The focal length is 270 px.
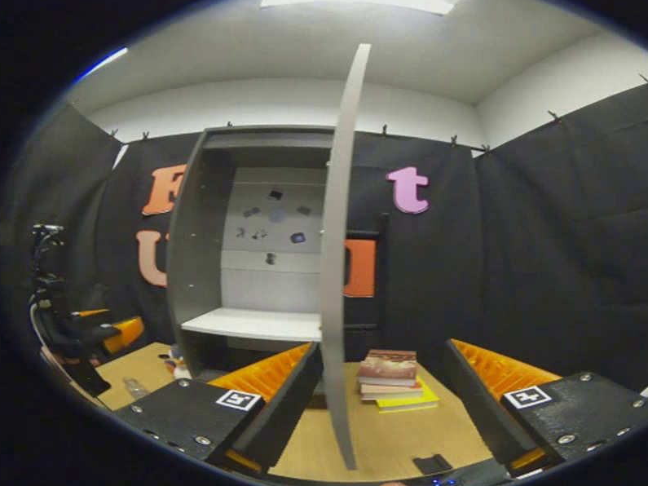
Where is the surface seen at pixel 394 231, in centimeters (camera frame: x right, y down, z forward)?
(27.6, -5.0, 99.9)

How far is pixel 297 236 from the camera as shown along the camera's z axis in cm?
88.8

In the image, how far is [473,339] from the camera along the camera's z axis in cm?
90.2

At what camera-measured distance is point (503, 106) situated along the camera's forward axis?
1390 millimetres

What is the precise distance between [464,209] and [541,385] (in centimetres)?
111.0

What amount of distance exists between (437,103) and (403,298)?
2.034m

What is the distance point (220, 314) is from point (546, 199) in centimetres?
122.9

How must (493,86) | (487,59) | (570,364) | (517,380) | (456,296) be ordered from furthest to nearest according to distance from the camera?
1. (493,86)
2. (487,59)
3. (456,296)
4. (570,364)
5. (517,380)

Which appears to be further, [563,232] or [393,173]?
[393,173]

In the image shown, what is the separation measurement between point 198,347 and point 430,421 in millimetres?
672

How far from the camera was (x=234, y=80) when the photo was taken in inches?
74.65

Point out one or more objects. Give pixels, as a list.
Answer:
- door [337, 271]

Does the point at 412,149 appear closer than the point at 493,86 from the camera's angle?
Yes

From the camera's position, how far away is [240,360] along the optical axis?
30.47 inches

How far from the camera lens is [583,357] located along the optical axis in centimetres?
43.4

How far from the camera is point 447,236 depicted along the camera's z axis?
0.985 metres

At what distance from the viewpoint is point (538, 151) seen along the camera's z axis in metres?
0.727

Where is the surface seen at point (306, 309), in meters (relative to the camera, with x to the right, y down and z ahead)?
(-0.067, 0.252, 0.853)
